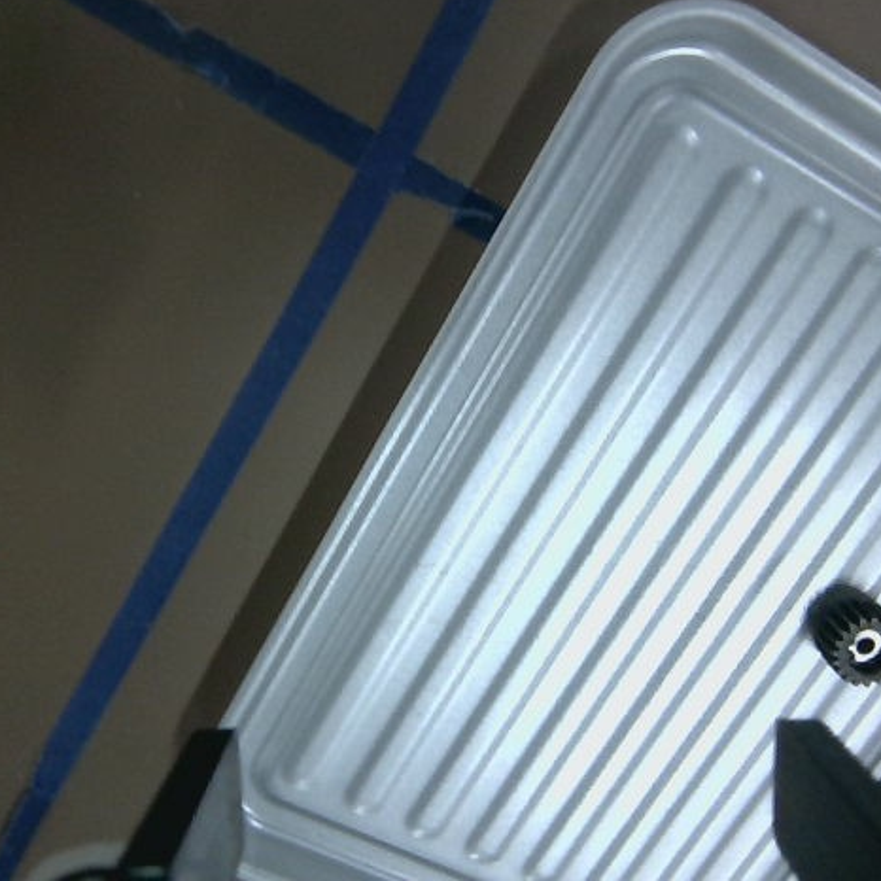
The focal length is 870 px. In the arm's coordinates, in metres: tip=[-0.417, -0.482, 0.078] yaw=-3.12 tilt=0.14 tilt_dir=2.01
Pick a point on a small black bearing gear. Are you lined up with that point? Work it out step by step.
Small black bearing gear: at (863, 643)
Where the gripper would land: (465, 584)
Gap right in the picture ≈ 0.108 m
Gap up in the picture ≈ -0.019 m
Picture right, in the arm's axes = (cos(yaw), sin(yaw)) = (cos(-3.12), sin(-3.12)) = (-1.000, -0.022)
Picture up, in the arm's axes = (-sin(yaw), cos(yaw)) = (0.022, -1.000)
Move = gap right · picture right + gap up · picture up = 0.108 · (-1.000, -0.022) + (-0.019) · (0.022, -1.000) = (-0.108, 0.017) m
New position = tip + move = (-0.417, -0.482) + (-0.108, 0.017) = (-0.525, -0.465) m
Distance to move = √((-0.108)² + 0.017²) = 0.109 m
Lined up (within 0.02 m)? 0.109 ≥ 0.02, so no
